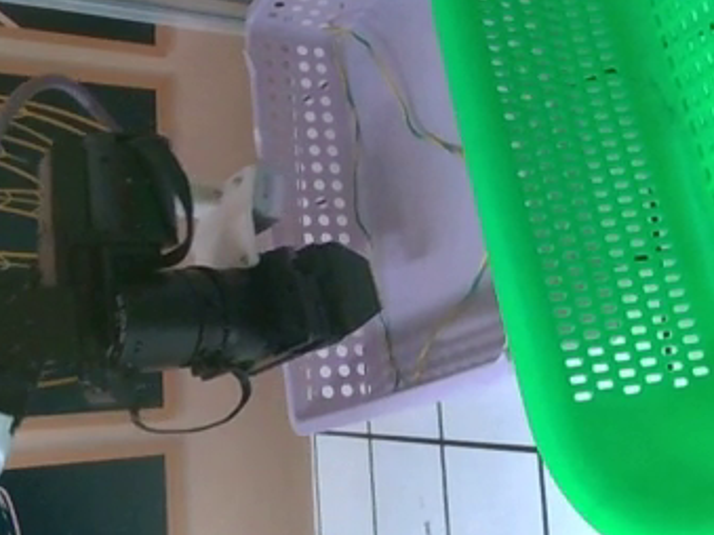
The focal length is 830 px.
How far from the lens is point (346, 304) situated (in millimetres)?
498

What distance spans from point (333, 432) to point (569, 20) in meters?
0.42

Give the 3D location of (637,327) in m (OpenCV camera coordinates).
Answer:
(0.122, 0.026, 0.364)

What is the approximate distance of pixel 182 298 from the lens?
1.475ft

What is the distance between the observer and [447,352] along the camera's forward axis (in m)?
0.56

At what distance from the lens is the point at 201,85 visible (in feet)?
2.73

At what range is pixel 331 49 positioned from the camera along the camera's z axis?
0.69 meters

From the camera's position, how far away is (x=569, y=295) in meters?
0.36

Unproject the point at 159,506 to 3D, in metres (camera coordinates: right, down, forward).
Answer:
(-0.182, 0.220, 0.758)

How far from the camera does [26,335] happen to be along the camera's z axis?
0.40 m

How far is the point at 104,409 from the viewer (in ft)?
2.45

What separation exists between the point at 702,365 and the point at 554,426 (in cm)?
7.8

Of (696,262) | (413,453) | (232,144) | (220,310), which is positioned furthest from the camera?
(232,144)

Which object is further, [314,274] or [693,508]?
[314,274]

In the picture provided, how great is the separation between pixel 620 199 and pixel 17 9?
60.3cm

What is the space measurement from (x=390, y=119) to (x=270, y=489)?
38.9 centimetres

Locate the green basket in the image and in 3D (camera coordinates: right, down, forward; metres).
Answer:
(685, 142), at (0.153, -0.058, 0.390)

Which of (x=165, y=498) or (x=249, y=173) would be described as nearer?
(x=249, y=173)
